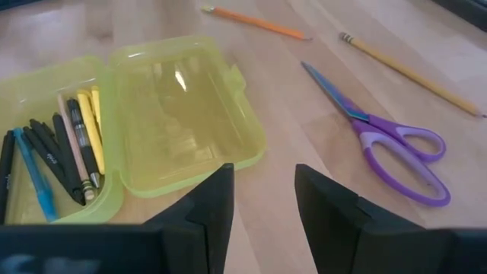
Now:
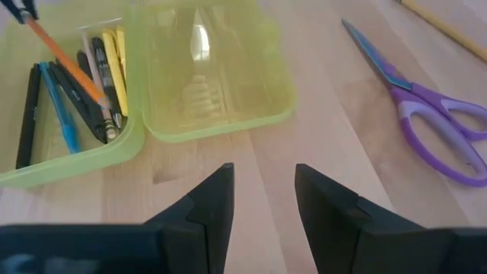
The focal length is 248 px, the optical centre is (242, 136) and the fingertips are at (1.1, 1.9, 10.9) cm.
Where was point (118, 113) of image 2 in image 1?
[95, 173]
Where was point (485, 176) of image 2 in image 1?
[445, 196]
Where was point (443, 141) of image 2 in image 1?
[404, 167]
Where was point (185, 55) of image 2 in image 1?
[159, 107]
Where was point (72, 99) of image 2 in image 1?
[48, 163]
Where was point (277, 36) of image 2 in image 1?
[243, 83]
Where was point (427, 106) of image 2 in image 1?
[384, 135]
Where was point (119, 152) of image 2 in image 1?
[98, 214]
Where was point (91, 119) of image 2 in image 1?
[68, 182]
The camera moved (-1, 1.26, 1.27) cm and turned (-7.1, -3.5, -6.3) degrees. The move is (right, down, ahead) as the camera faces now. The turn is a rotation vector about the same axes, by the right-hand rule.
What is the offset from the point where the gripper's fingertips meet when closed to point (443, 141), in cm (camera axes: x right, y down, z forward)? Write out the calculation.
In image 1: (404, 167)
Lens distortion: small, but the shift is too small to rely on once the turn is undone
Depth ≈ 20.9 cm
Right of the camera ≈ 17.1 cm
Down from the camera ≈ 0.5 cm
From the fingertips = (right, down, depth) - fingertips = (17.1, 0.5, 20.9) - (1.1, 1.9, 10.9) = (16.0, -1.4, 10.0) cm
If I closed now, would that point be between the fingertips? no
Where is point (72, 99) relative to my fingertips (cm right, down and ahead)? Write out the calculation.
In image 1: (48, 163)
Lens distortion: small
With the camera's turn undone = (48, 163) rotated by (7.1, 3.5, 6.3) degrees = (71, 112)
Disparity in y = 112 - 99 = 13 px
Pixels from centre = 112 - 136 = -24 px
Depth = (focal length × move down - pixels from centre × move ahead) / disparity = (248 × 1.26 - (-24) × 1.27) / 13 = (312.48 - (-30.48)) / 13 = 342.96 / 13 = 26.4 cm
Right of the camera ≈ -18.4 cm
Down from the camera ≈ -3.9 cm
From the fingertips = (right, down, depth) - fingertips = (-18.4, -3.9, 26.4) - (1.1, 1.9, 10.9) = (-19.5, -5.8, 15.5) cm
If I closed now, would that point be between the fingertips? no
